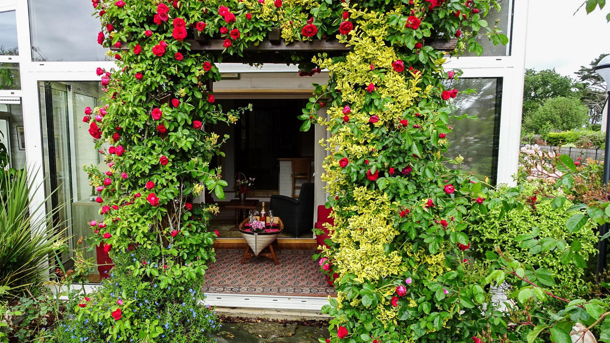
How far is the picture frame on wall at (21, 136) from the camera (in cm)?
431.6
